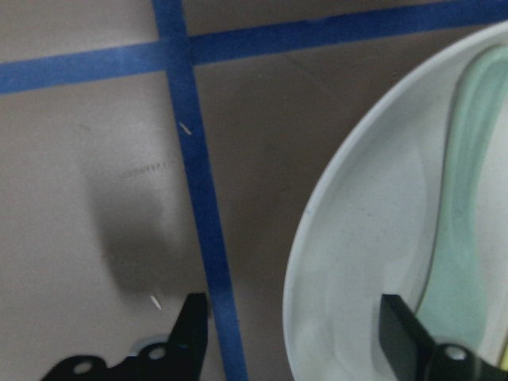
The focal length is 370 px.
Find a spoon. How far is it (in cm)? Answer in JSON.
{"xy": [464, 238], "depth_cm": 18.1}
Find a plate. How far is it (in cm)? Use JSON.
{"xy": [357, 263], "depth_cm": 17.6}
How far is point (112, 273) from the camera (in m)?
0.162
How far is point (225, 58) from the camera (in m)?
0.144
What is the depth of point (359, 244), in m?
0.174
